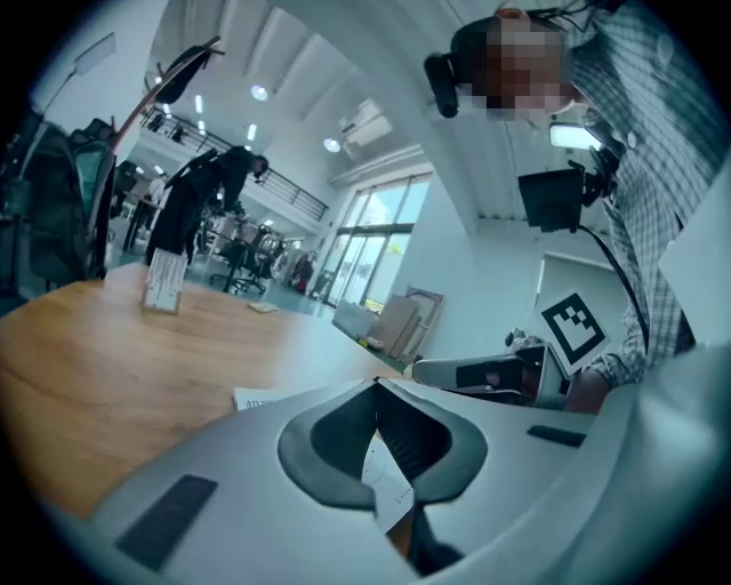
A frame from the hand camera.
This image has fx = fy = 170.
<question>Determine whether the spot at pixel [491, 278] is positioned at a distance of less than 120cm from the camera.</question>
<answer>no</answer>
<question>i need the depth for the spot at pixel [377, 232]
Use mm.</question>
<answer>~4538mm</answer>
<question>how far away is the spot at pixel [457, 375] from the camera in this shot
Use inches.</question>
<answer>~5.6in</answer>
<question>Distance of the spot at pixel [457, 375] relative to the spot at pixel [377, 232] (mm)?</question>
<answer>~4716mm</answer>
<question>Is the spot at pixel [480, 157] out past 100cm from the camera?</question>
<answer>yes</answer>
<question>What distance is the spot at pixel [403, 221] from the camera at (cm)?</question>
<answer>~407.3cm</answer>
